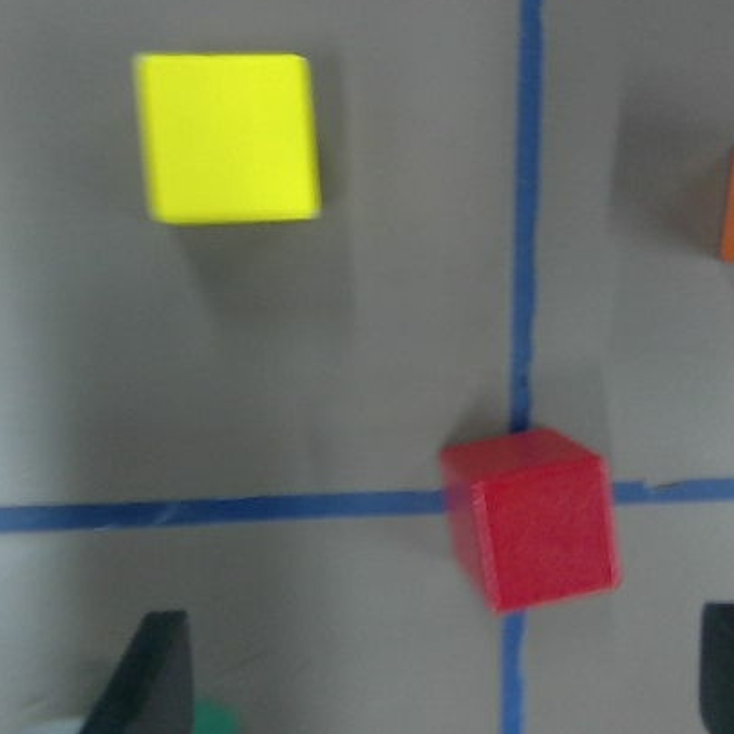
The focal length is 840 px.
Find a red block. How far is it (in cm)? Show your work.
Position in the image: (532, 498)
Edge pixels: (516, 435), (549, 600)
Apparent size = √((549 − 516)² + (600 − 435)²) = 168 px
Physical size ≈ 6.1 cm
Depth = focal length × physical size / apparent size = 840 × 6.1 / 168 = 30.5 cm
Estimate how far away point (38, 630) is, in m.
0.311
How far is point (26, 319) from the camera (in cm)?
29.7
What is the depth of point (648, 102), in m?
0.327
